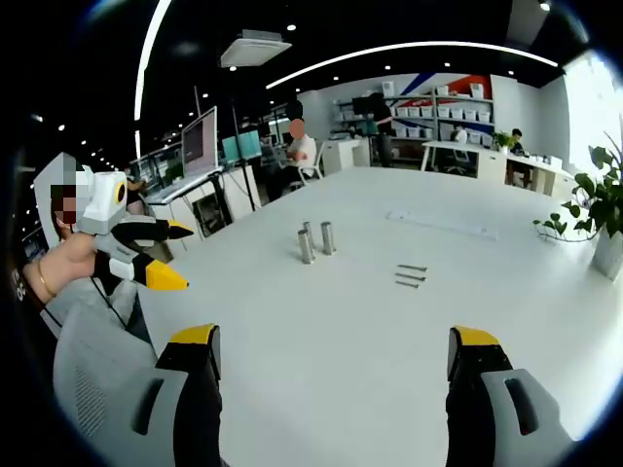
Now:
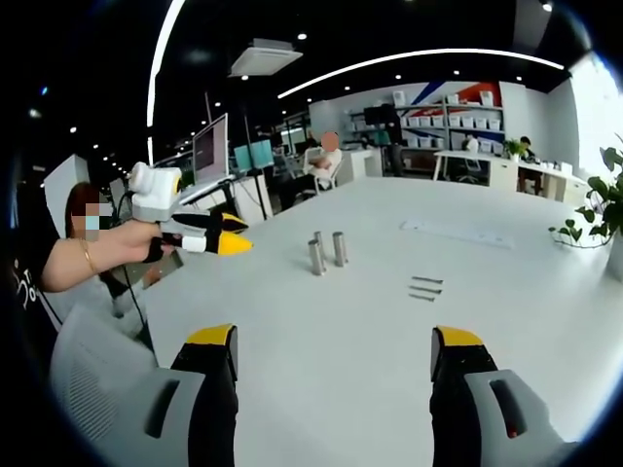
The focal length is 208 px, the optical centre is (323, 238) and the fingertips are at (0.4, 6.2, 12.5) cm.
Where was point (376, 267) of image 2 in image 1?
[363, 255]
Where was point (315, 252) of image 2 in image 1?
[305, 241]
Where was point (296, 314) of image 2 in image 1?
[287, 301]
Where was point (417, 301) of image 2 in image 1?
[402, 288]
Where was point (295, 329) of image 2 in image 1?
[286, 315]
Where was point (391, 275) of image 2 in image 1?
[378, 264]
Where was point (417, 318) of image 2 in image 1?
[404, 307]
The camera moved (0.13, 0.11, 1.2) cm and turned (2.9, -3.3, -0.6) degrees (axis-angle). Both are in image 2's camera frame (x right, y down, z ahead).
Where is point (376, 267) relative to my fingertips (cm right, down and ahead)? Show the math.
In image 1: (363, 255)
Lens distortion: small
Corrected for the turn = (363, 255) rotated by (-2.9, 3.3, 0.6) degrees = (376, 266)
Shift in y = 266 - 267 = -1 px, too small to triangulate
Depth ~ 36.8 cm
Right of the camera ~ 9.6 cm
Down from the camera ~ 5.3 cm
Offset = (right, down, depth) - fingertips = (9.6, 5.3, 36.8) - (0.4, 6.2, 12.5) = (9.2, -0.9, 24.3) cm
Between the fingers? no
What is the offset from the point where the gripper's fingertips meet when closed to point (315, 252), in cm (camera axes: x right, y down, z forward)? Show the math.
In image 1: (305, 241)
Lens distortion: small
Corrected for the turn = (305, 241) rotated by (-2.9, 3.3, 0.6) degrees = (317, 251)
Shift in x = 317 - 315 = 2 px, too small to triangulate
Depth ~ 35.5 cm
Right of the camera = (x - centre x) * depth / focal length = (315 - 323) * 35.5 / 208 = -1.4 cm
Down from the camera = (y - centre y) * depth / focal length = (252 - 238) * 35.5 / 208 = 2.4 cm
Offset = (right, down, depth) - fingertips = (-1.4, 2.4, 35.5) - (0.4, 6.2, 12.5) = (-1.8, -3.8, 23.0) cm
Between the fingers? no
